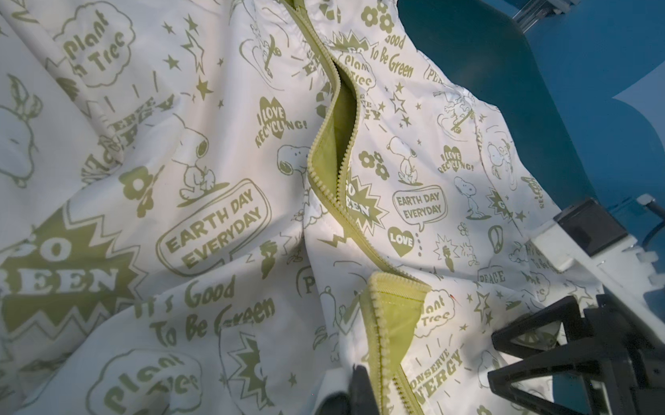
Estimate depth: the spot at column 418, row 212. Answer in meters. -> About 0.258 meters.
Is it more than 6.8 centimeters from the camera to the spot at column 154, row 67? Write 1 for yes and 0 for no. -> 1
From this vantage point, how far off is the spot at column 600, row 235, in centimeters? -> Estimated at 17.0 centimeters.
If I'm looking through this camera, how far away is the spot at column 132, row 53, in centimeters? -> Close to 16.6 centimeters.
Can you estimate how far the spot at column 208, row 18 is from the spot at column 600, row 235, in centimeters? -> About 30.0 centimeters.
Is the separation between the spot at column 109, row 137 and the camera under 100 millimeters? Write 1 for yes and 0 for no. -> 0
